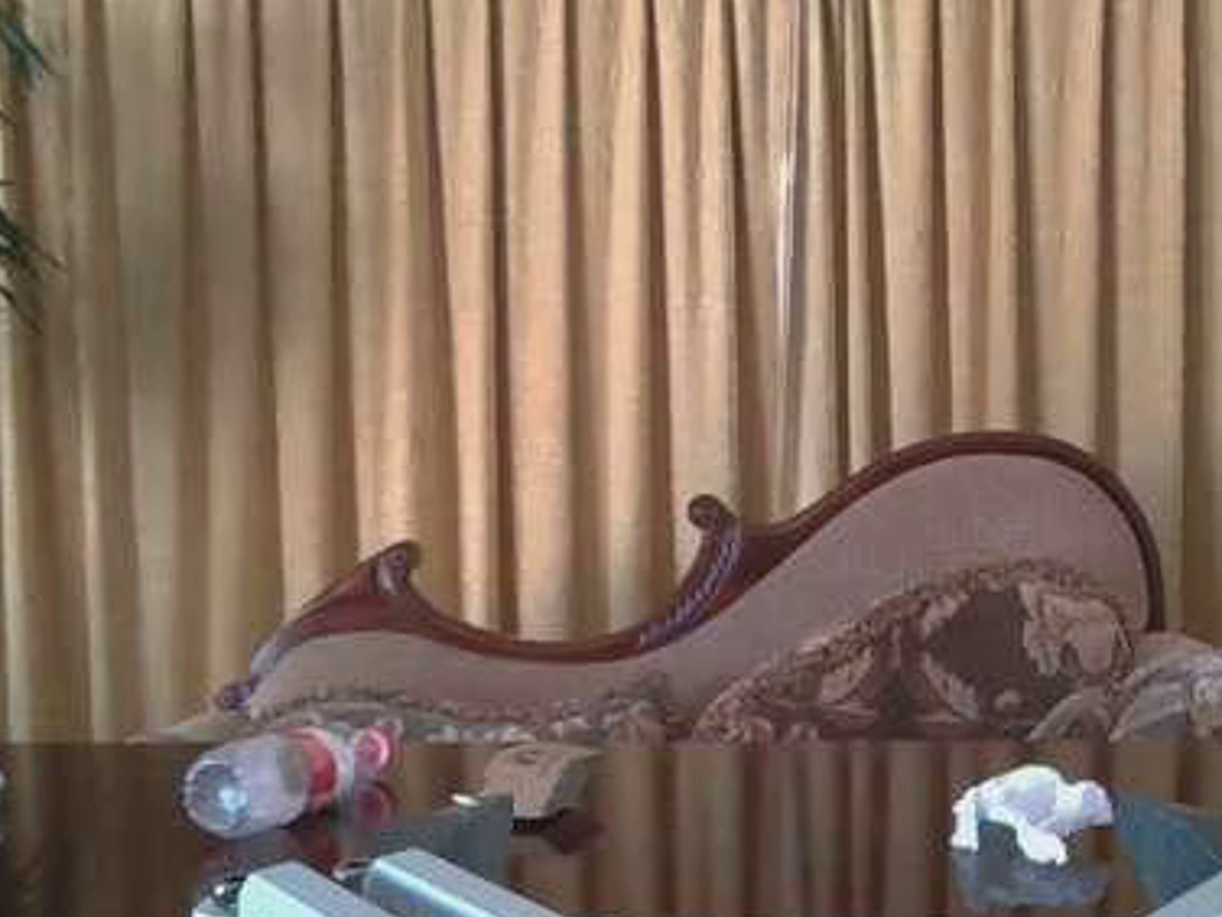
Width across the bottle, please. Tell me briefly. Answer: About 5.8 cm across.
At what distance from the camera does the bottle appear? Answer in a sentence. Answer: It's 83.7 cm away.
